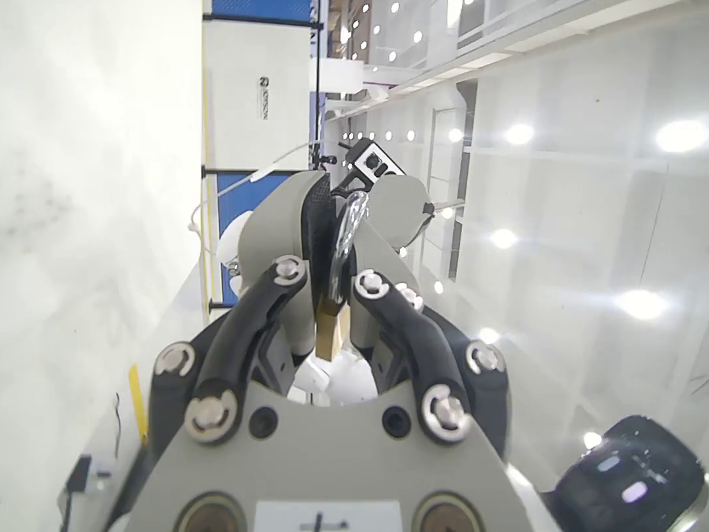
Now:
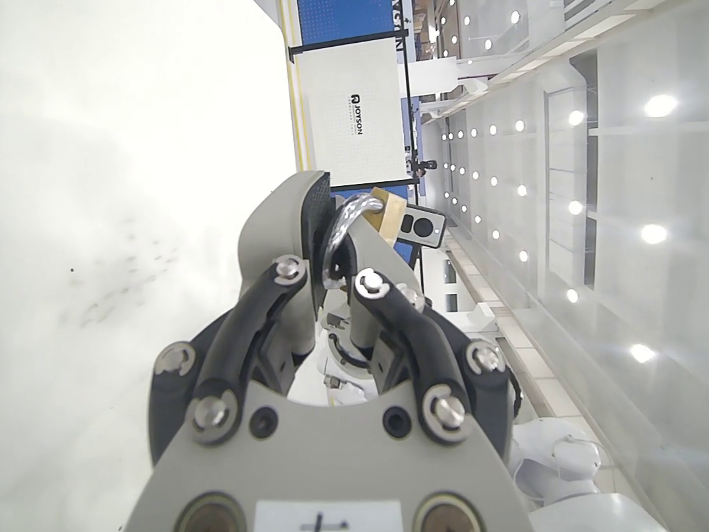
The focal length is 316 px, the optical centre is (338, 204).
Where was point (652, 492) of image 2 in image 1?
hidden
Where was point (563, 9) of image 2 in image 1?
[457, 38]
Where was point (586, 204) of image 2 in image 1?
[456, 210]
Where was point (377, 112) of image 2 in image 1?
[284, 100]
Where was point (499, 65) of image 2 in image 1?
[399, 77]
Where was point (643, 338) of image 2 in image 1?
[490, 324]
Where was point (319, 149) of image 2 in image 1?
[220, 127]
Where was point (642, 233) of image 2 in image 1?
[495, 237]
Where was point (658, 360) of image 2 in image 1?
[500, 342]
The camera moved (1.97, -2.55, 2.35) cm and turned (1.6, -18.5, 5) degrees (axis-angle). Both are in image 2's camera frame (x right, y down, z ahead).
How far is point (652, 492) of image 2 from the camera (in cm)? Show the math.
Match in image 1: hidden, so can't triangulate
Depth: about 375.9 cm
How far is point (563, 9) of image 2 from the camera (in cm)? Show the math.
Match in image 1: (457, 38)
Lens distortion: too large to triangulate
Depth: about 454.1 cm
